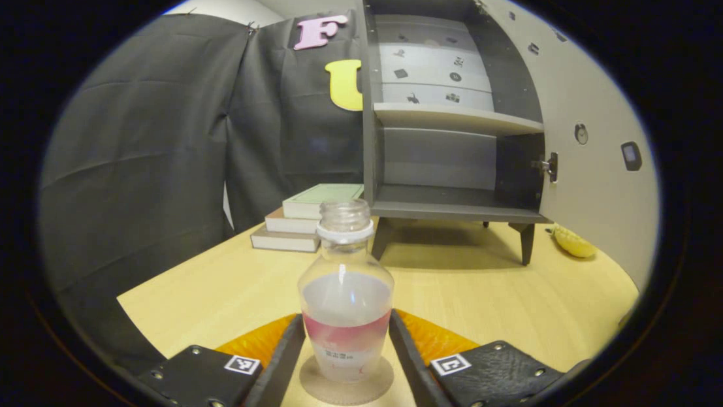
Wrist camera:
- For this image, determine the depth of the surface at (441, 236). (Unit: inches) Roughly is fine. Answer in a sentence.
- The camera sees the surface at (441, 236) at a depth of 21 inches.
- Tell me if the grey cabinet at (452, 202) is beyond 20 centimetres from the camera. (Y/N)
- Y
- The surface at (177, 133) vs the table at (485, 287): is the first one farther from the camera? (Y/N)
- Y
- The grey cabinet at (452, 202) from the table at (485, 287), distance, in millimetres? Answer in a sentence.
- In the real scene, the grey cabinet at (452, 202) and the table at (485, 287) are separated by 209 millimetres, point to point.
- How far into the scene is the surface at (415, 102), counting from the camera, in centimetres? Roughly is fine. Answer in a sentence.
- In camera coordinates, the surface at (415, 102) has a depth of 58 centimetres.
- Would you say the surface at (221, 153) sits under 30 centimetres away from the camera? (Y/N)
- N
